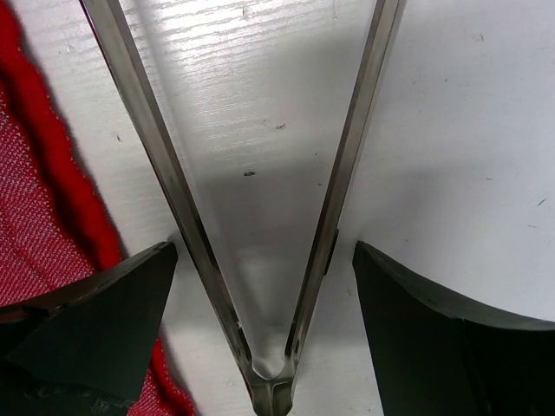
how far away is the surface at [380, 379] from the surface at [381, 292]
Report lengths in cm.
3.0 centimetres.

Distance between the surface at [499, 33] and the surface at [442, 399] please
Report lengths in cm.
11.5 centimetres.

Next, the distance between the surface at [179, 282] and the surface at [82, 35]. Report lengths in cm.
10.3 centimetres.

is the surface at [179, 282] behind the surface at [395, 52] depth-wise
Yep.

